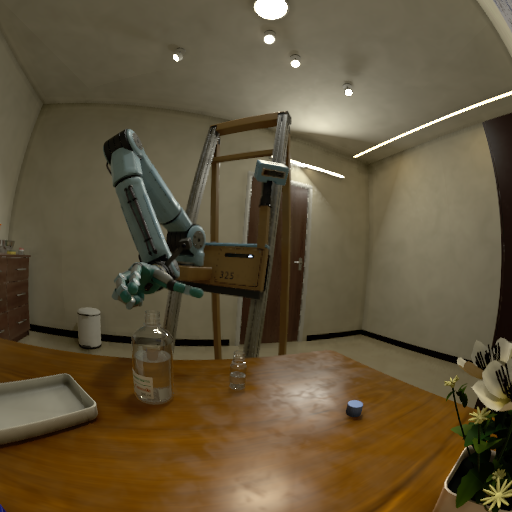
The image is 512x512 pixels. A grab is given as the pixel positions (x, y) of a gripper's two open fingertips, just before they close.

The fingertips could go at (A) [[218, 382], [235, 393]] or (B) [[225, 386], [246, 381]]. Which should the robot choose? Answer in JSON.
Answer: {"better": "B", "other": "slips"}

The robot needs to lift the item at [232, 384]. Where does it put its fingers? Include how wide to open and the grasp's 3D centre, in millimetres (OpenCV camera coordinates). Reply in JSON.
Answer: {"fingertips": [[222, 383], [251, 385]], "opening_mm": 50, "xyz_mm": [-32, 221, 386]}

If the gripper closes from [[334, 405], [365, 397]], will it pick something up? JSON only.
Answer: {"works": false, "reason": "misses"}

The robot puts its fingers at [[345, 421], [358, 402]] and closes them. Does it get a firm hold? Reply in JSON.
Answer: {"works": true}

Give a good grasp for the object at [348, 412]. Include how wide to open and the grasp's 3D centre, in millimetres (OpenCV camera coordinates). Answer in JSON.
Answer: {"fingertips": [[339, 409], [367, 413]], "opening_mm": 45, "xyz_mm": [146, 233, 300]}

